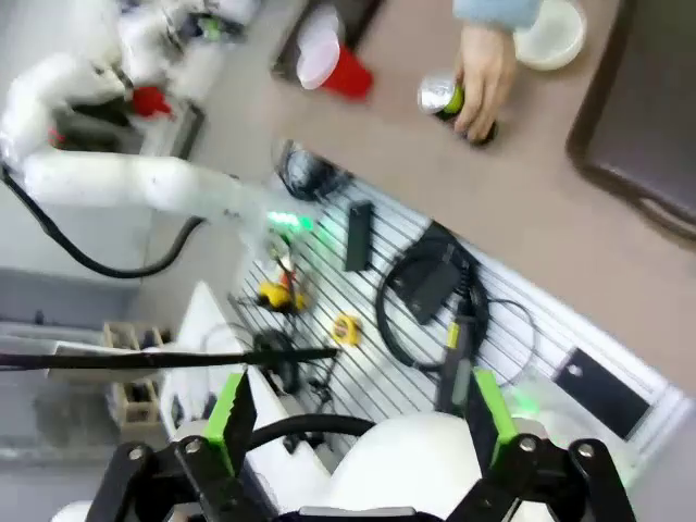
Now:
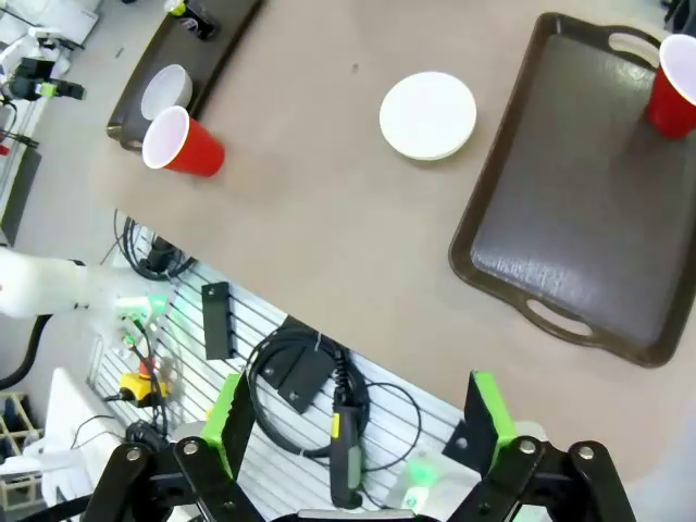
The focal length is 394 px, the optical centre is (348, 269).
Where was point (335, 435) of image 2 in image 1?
[450, 345]
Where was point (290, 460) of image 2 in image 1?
[403, 373]
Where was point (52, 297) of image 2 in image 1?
[206, 200]
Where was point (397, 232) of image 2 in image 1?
[521, 134]
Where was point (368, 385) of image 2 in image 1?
[489, 301]
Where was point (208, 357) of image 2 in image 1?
[344, 269]
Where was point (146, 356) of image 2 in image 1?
[287, 267]
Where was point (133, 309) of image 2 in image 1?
[281, 223]
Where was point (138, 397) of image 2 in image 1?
[273, 303]
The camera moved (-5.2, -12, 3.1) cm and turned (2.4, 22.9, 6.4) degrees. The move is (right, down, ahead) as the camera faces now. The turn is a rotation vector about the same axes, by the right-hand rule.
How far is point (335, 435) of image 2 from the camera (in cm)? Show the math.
In image 1: (450, 345)
Lens distortion: too large to triangulate
Depth by eye: about 58.2 cm
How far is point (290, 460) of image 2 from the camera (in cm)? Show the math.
In image 1: (403, 373)
Lens distortion: too large to triangulate
Depth by eye: about 64.7 cm
